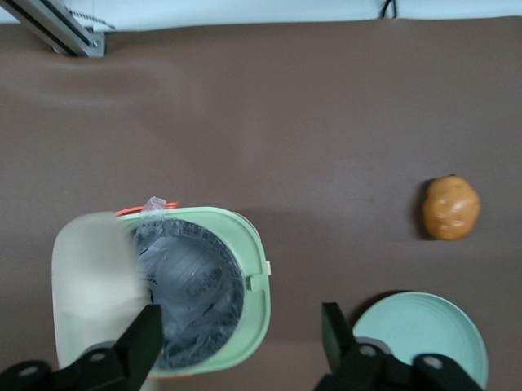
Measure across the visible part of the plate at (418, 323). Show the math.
Actual size: about 17.5 cm
Edge pixels: (365, 311), (485, 350)
Apparent size = sqrt((485 - 365)^2 + (350 - 311)^2) = 126 px
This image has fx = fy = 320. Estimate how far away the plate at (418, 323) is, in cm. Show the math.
Depth = focal length * actual size / apparent size = 320 * 17.5 / 126 = 44.4 cm
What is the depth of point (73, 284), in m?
0.191
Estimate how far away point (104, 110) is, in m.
0.482
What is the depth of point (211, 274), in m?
0.300
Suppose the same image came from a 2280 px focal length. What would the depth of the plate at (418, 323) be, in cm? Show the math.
Depth = focal length * actual size / apparent size = 2280 * 17.5 / 126 = 316.7 cm
